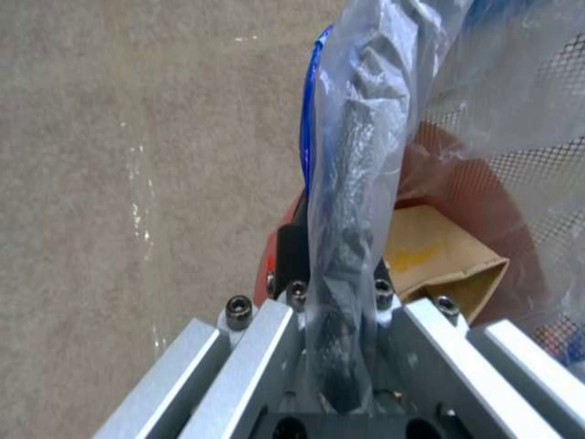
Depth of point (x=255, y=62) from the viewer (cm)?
60 cm.
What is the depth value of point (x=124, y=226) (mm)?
442 mm.
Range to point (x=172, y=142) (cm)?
50 cm.
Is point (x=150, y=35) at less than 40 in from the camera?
Yes.
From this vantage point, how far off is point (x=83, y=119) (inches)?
19 in.
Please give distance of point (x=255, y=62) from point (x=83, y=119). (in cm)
31 cm.
